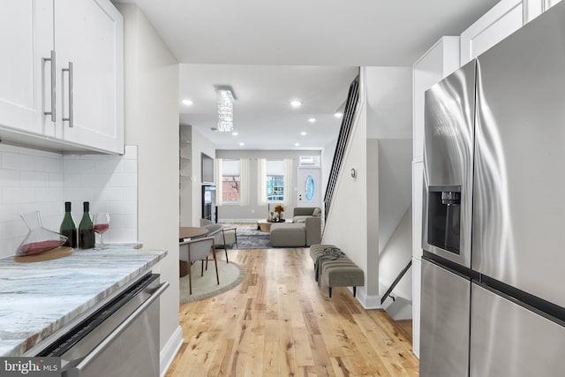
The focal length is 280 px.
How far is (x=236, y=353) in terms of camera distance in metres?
2.24

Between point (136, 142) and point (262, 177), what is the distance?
8843mm

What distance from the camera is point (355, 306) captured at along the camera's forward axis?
3.18 metres

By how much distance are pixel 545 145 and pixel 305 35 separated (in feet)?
5.20

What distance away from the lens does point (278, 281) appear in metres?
3.98

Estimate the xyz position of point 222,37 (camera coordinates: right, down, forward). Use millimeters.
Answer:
(-429, -1072, 1979)

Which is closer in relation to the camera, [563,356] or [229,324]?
[563,356]

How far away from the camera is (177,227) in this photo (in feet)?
7.67

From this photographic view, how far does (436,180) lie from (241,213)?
9.67 metres

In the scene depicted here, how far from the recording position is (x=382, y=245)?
4129mm

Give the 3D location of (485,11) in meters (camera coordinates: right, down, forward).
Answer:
(1.22, -1.07, 1.67)

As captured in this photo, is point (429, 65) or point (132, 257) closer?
point (132, 257)

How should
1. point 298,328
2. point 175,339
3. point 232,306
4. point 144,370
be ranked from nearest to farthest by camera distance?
point 144,370 → point 175,339 → point 298,328 → point 232,306

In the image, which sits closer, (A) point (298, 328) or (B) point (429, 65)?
(B) point (429, 65)

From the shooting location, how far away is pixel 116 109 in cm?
163

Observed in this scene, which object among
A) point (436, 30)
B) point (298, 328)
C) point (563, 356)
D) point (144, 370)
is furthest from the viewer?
point (298, 328)

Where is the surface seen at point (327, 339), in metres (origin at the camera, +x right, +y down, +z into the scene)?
(0.40, 1.33, 2.46)

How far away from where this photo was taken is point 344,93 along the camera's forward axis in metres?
4.17

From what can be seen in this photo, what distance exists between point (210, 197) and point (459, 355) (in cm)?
803

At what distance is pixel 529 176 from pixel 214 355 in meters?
2.32

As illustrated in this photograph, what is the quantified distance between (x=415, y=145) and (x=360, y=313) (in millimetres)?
1890

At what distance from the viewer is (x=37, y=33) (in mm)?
1087

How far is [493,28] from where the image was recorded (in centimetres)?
146
